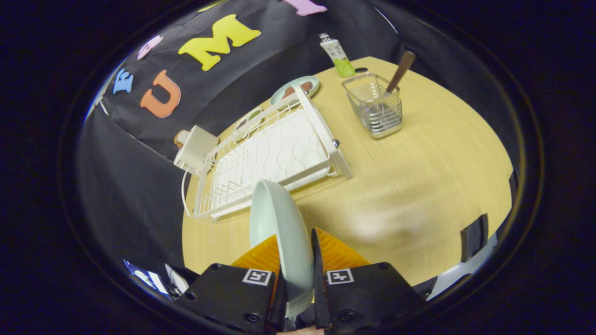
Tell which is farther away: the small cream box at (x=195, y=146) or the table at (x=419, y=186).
small cream box
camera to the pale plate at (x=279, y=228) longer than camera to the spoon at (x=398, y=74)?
No.
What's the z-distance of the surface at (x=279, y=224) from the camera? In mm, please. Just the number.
99
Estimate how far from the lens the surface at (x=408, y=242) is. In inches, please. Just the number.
5.4
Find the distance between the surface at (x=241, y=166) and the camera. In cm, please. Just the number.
40.8
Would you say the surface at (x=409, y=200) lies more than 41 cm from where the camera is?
No.
